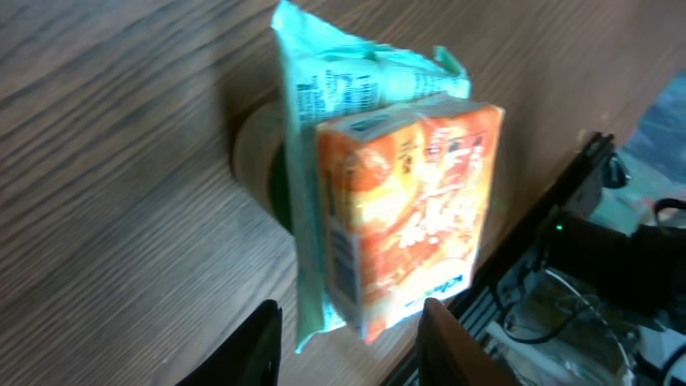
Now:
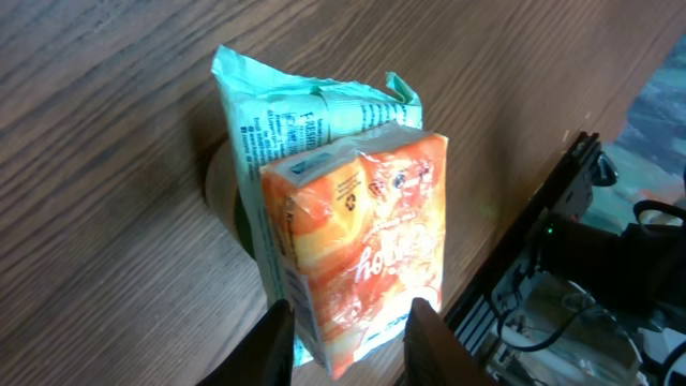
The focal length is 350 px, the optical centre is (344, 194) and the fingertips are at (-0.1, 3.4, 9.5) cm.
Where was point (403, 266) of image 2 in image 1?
[444, 236]
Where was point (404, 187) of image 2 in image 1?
[456, 155]
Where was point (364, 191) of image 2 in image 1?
[420, 155]
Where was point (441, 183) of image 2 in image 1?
[489, 156]
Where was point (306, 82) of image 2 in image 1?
[361, 45]
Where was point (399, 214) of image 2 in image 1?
[447, 183]
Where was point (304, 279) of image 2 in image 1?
[354, 239]
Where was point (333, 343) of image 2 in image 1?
[372, 306]
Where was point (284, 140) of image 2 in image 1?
[339, 102]
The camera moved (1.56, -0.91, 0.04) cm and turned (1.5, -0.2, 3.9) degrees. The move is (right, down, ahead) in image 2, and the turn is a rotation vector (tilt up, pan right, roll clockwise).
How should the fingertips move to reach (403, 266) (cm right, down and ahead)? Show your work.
Same point in image 1: (444, 236)
Lens distortion: small
With the camera's turn undone = (444, 236) rotated by (-1.5, 0.2, -3.9) degrees = (449, 238)
Shift in x = 449 - 403 = 46 px
Pixels from centre = 449 - 344 = 105 px
Depth = (focal length * move right - pixels from centre * move ahead) / shift = (350 * 1.56 - 105 * 0.04) / 46 = (546 - 4.2) / 46 = 541.8 / 46 = 11.8 cm
Right of the camera = (x - centre x) * depth / focal length = (403 - 344) * 11.8 / 350 = 2.0 cm
Down from the camera = (y - centre y) * depth / focal length = (266 - 194) * 11.8 / 350 = 2.4 cm
Offset = (right, down, depth) - fingertips = (2.0, 2.4, 11.8) - (-0.1, 3.4, 9.5) = (2.1, -1.0, 2.3) cm
Between the fingers? no
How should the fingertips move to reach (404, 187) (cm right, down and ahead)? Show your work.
Same point in image 1: (456, 155)
Lens distortion: small
With the camera's turn undone = (456, 155) rotated by (-1.5, 0.2, -3.9) degrees = (454, 157)
Shift in x = 454 - 404 = 50 px
Pixels from centre = 454 - 344 = 110 px
Depth = (focal length * move right - pixels from centre * move ahead) / shift = (350 * 1.56 - 110 * 0.04) / 50 = (546 - 4.4) / 50 = 541.6 / 50 = 10.8 cm
Right of the camera = (x - centre x) * depth / focal length = (404 - 344) * 10.8 / 350 = 1.9 cm
Down from the camera = (y - centre y) * depth / focal length = (187 - 194) * 10.8 / 350 = -0.2 cm
Offset = (right, down, depth) - fingertips = (1.9, -0.2, 10.8) - (-0.1, 3.4, 9.5) = (2.0, -3.6, 1.3) cm
Between the fingers? no
